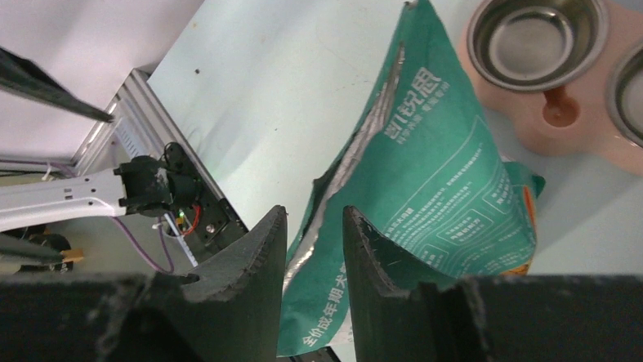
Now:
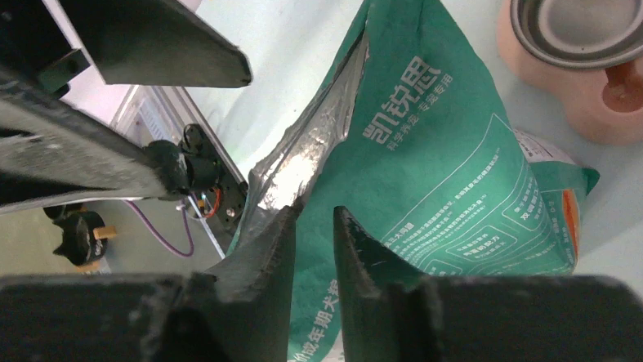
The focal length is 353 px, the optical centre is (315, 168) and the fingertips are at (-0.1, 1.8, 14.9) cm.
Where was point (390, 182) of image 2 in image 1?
[397, 171]
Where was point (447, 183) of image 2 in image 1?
[441, 172]
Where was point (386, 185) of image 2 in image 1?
[393, 174]
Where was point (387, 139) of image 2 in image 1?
[398, 135]
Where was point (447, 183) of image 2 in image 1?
[441, 172]
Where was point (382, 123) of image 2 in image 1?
[396, 122]
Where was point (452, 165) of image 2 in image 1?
[446, 156]
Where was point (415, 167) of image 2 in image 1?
[417, 158]
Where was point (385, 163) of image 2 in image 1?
[394, 155]
